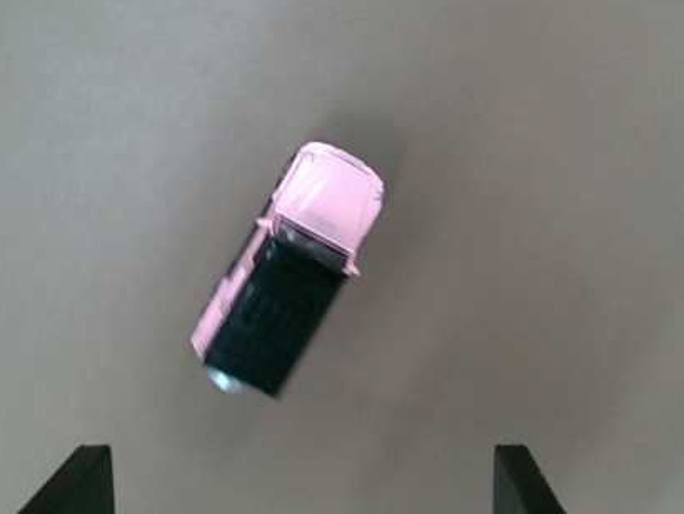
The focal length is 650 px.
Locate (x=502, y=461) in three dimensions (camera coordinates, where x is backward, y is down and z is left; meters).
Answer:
(-0.144, 0.044, -0.035)

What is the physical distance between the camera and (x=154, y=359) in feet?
1.178

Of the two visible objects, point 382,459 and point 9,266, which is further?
point 382,459

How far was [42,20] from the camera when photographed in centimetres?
30.7

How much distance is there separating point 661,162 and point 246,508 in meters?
0.318

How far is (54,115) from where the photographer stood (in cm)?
32.0

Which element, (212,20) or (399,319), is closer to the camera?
(212,20)

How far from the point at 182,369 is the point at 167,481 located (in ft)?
0.222

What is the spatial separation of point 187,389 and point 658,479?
0.307 metres

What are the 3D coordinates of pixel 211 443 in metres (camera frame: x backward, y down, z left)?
(-0.376, 0.106, 0.075)

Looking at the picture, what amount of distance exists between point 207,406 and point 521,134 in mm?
234

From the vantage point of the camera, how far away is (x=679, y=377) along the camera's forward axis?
413 mm

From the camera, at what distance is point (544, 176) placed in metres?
0.369

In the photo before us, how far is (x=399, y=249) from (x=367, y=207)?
3.34 inches

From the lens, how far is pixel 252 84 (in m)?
0.331

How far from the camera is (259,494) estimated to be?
0.391m

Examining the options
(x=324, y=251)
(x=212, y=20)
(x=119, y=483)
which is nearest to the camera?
(x=324, y=251)

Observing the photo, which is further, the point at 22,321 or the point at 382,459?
the point at 382,459

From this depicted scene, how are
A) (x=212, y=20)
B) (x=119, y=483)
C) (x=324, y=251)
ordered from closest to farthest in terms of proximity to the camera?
(x=324, y=251) < (x=212, y=20) < (x=119, y=483)

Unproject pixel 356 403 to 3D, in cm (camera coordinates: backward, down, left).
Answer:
(-38.6, 8.5, -0.8)

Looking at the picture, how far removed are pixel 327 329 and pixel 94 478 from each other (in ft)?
0.758

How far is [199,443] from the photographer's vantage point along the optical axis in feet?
1.229

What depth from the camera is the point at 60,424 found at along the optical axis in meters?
0.362
